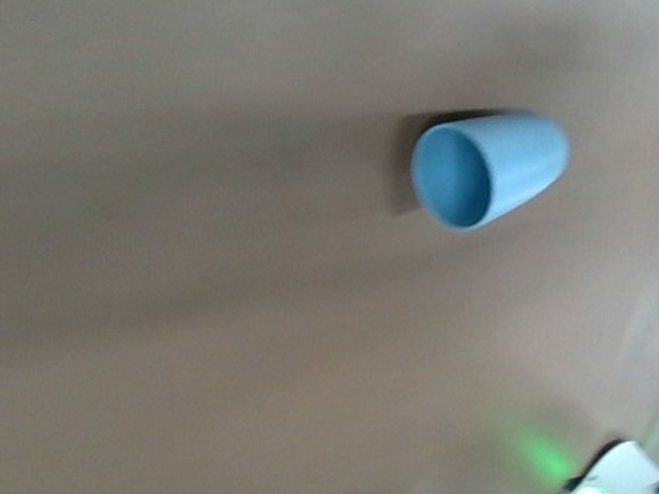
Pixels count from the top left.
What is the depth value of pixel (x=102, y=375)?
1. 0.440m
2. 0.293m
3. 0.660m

1

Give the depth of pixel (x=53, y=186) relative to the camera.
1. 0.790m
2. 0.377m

2

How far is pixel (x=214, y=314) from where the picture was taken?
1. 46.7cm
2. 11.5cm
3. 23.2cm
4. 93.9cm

1

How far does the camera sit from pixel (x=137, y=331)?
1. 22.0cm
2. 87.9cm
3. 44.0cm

3

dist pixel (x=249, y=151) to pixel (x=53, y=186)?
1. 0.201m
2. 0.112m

2

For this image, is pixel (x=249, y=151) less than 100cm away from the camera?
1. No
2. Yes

2

